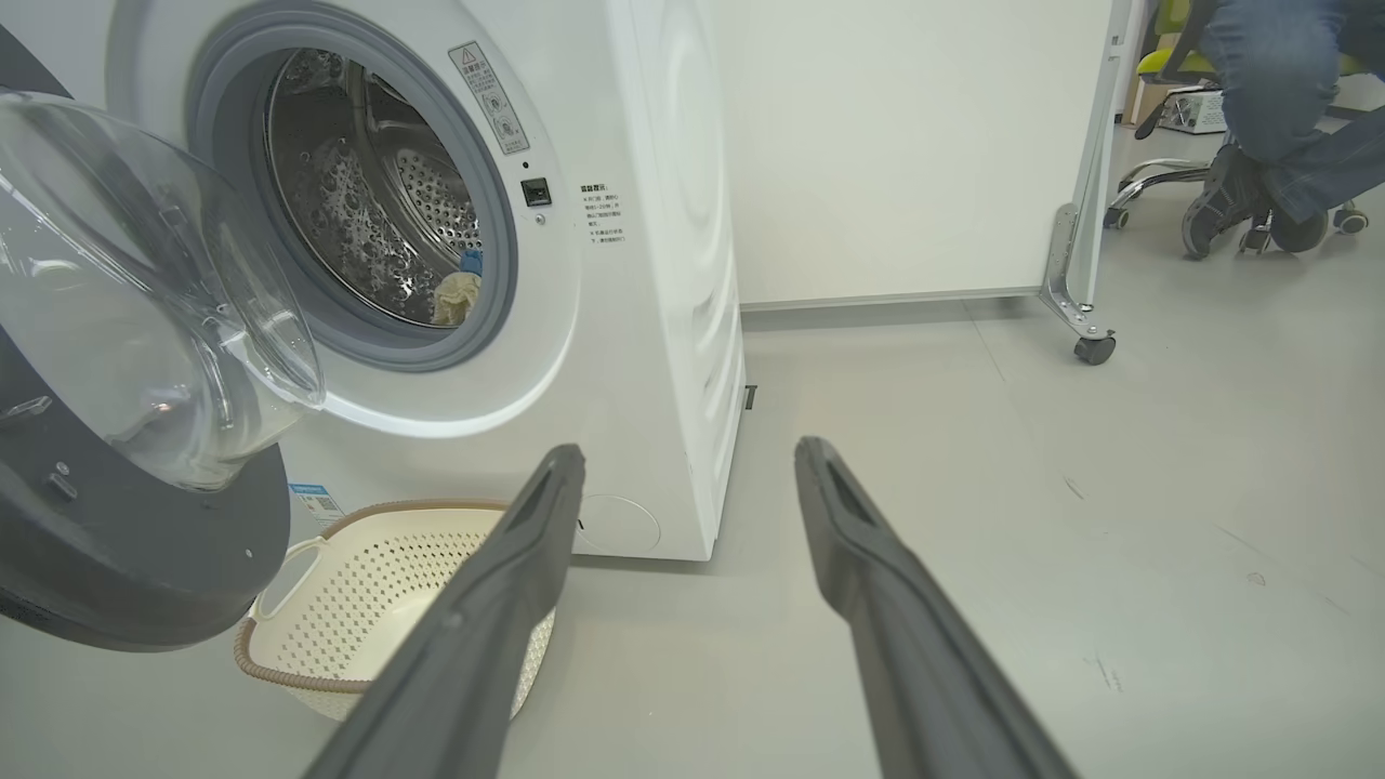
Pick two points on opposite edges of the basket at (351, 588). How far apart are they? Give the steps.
True span ≈ 22.2 cm
Endpoints: (277, 684), (420, 501)
Apparent span = √((420 - 277)² + (684 - 501)²) = 232 px
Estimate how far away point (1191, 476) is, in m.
0.66
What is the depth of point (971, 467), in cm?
73.3
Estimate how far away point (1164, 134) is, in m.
1.74
